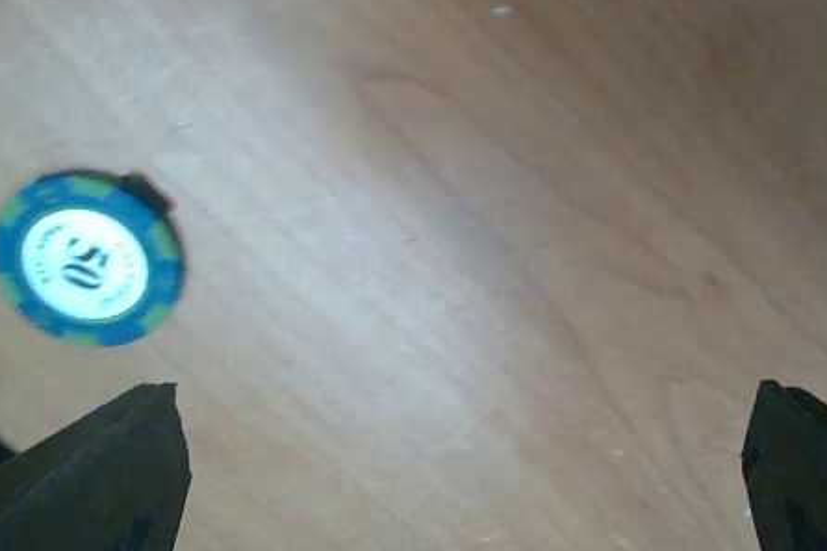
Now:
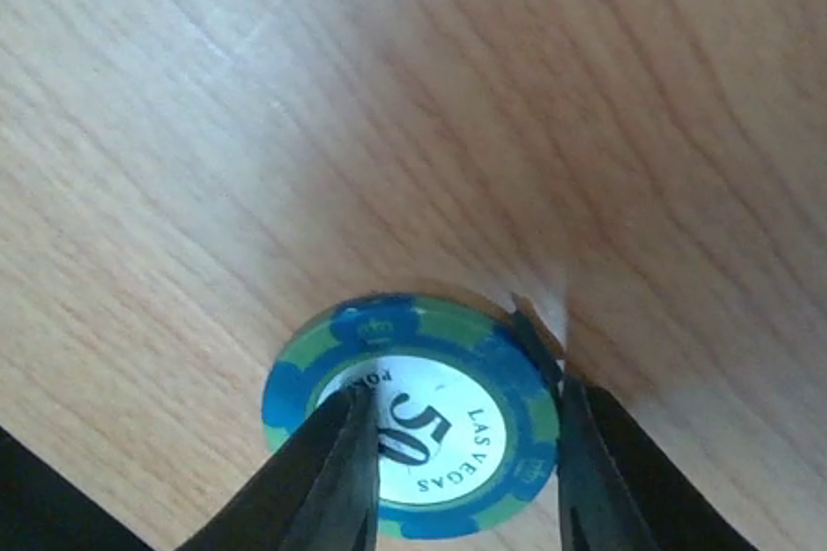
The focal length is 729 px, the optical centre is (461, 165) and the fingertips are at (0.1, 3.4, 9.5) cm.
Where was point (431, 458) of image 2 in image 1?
[102, 282]
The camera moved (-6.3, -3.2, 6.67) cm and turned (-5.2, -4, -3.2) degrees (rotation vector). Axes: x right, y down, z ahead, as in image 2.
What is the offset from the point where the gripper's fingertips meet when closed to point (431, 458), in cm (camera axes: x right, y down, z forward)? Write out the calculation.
In image 1: (102, 282)
Lens distortion: small
Without the rotation = (102, 282) rotated by (5.2, 4, 3.2) degrees = (162, 194)
Parallax in x = 162 - 431 = -269 px
Pixels from centre = 162 - 461 = -299 px
Depth = (focal length * move right - pixels from centre * move ahead) / parallax = (729 * (-6.3) - (-299) * 6.67) / (-269) = (-4592.7 - (-1994.33)) / (-269) = -2598.37 / (-269) = 9.7 cm
Right of the camera = (x - centre x) * depth / focal length = (431 - 461) * 9.7 / 729 = -0.4 cm
Down from the camera = (y - centre y) * depth / focal length = (458 - 165) * 9.7 / 729 = 3.9 cm
Offset = (right, down, depth) - fingertips = (-0.4, 3.9, 9.7) - (0.1, 3.4, 9.5) = (-0.5, 0.5, 0.2) cm
If I closed now, would that point be between the fingertips? yes
